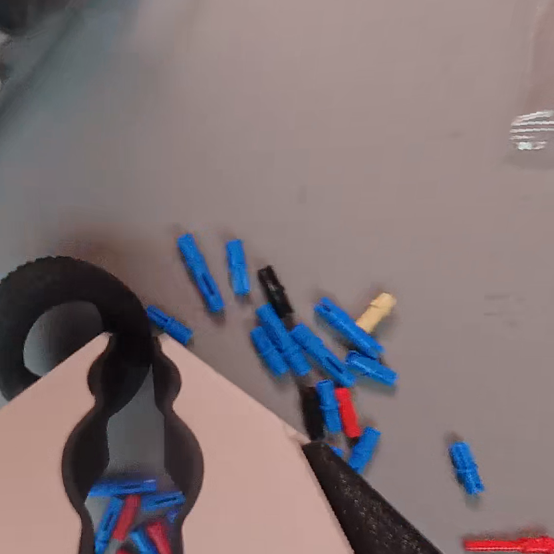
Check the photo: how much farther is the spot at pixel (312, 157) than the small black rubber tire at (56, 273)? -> 4.8 centimeters
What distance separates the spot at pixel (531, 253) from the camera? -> 18.5 centimeters
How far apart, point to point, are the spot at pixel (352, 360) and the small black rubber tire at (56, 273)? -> 9.0 centimeters
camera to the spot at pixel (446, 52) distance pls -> 18.5 centimeters
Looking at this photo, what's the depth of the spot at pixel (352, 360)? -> 16.8 centimeters
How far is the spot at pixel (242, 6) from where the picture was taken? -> 17.5 centimeters
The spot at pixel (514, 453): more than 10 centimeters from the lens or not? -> yep
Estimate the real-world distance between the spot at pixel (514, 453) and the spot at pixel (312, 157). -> 10.9 centimeters
